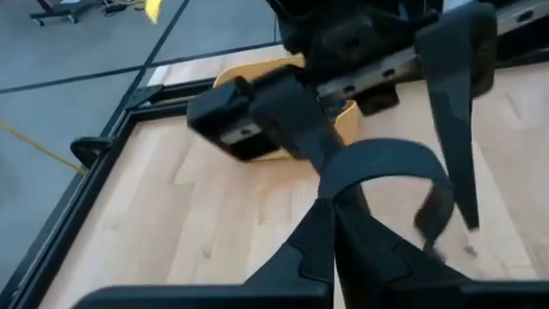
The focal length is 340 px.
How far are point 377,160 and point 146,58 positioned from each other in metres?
2.99

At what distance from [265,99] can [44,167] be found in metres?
2.39

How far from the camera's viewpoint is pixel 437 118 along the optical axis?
13.1 centimetres

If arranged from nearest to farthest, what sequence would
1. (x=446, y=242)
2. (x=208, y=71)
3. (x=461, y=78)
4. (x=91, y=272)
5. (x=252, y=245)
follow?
(x=461, y=78), (x=446, y=242), (x=252, y=245), (x=91, y=272), (x=208, y=71)

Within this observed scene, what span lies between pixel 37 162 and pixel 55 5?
277.2cm

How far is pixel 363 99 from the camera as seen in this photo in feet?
0.62

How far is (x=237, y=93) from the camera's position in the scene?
0.17 meters

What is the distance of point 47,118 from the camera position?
8.241 ft

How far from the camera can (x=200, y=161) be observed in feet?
1.68

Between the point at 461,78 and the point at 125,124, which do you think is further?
the point at 125,124

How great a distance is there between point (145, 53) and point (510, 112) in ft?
9.59

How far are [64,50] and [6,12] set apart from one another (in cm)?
226.2

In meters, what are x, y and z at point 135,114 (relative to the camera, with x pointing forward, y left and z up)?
(0.612, 0.244, 0.071)

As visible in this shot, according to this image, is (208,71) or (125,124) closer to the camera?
(125,124)

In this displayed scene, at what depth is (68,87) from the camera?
9.127ft

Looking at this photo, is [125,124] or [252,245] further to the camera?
[125,124]

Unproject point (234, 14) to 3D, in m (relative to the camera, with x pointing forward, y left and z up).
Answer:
(2.977, 0.349, 1.234)

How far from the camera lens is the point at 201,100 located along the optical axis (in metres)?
0.18

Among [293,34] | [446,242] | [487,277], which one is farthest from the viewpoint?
[446,242]

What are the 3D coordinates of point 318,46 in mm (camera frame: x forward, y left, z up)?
(160, -21, 52)

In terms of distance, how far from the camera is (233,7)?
309.1 cm

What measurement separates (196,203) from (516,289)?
0.45 m

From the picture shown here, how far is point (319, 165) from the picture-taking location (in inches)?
5.85
